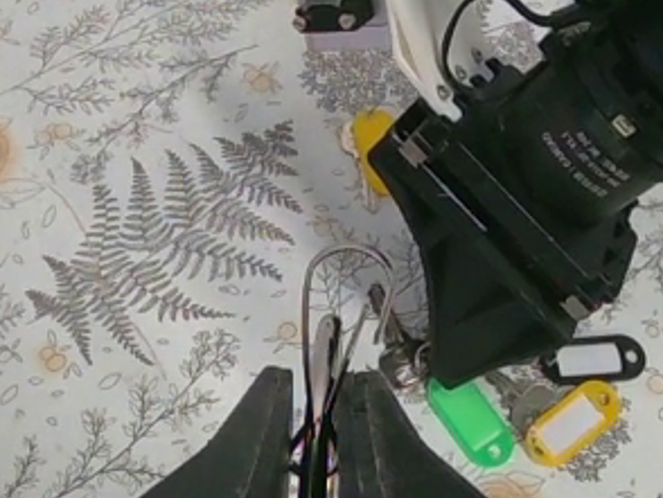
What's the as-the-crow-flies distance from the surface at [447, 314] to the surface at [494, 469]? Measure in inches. 3.1 inches
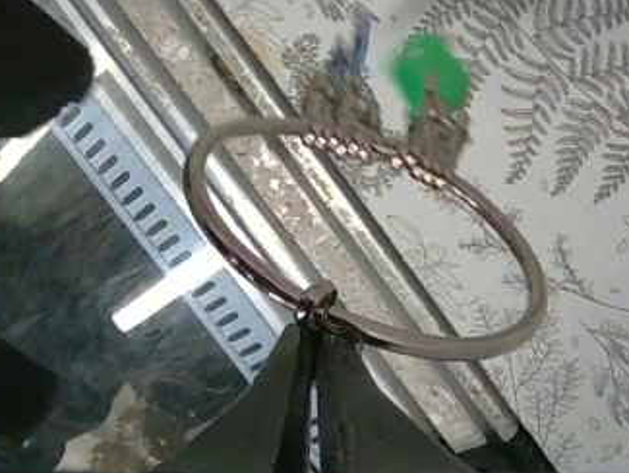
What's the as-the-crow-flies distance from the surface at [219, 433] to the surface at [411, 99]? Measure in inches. 10.4 inches
